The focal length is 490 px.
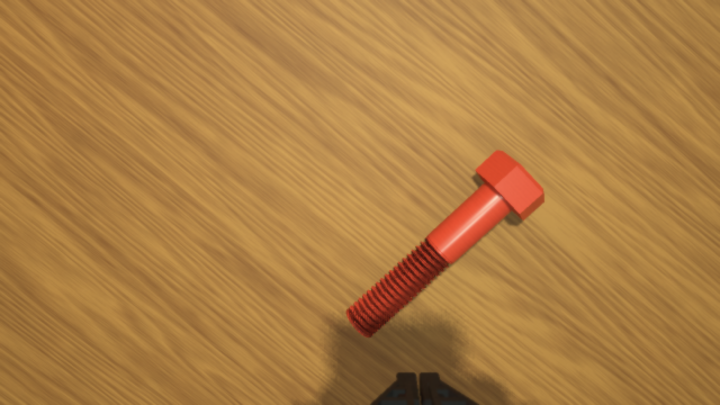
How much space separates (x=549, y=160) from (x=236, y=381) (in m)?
0.215

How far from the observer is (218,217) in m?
0.272

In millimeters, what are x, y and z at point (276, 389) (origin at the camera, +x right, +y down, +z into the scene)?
(-49, 109, 288)

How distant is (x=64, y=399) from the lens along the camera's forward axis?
295mm

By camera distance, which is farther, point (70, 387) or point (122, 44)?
point (70, 387)

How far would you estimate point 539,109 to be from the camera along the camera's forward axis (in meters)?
0.255

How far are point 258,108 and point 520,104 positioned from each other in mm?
137

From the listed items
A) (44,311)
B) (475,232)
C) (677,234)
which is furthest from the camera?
(44,311)

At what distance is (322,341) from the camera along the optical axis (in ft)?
0.923

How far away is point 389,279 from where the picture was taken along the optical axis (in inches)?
10.00

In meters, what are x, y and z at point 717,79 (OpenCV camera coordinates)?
(0.180, -0.062, 0.249)

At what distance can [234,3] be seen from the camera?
254 millimetres

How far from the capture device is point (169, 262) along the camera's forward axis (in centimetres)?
27.8

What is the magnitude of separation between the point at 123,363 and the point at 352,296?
0.142 metres

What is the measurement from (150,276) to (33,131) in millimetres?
101

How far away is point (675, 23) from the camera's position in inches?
9.67

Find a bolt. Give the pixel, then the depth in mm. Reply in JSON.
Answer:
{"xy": [450, 240], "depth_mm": 243}

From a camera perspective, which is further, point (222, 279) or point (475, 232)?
point (222, 279)
